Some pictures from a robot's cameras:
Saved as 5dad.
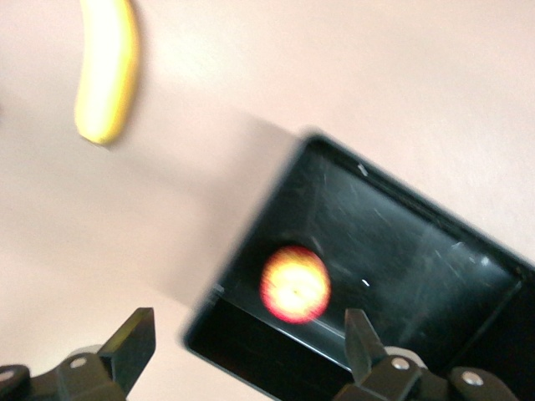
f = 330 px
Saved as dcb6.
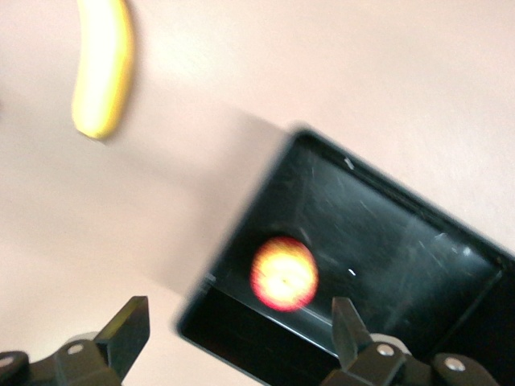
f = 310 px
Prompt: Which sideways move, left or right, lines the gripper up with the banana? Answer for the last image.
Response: left

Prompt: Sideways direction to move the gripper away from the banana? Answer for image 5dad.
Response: right

